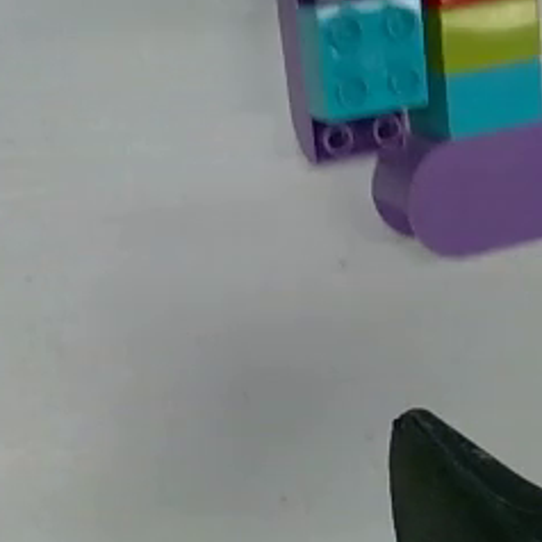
In the picture, if the cyan brick located at (363, 46) slid a little to the right, would the sideways gap between the cyan brick located at (363, 46) and the lime green brick located at (483, 35) widen?
No
Which way does the cyan brick located at (363, 46) slide in the picture if it's pulled away from the lime green brick located at (483, 35), right or left?
Left
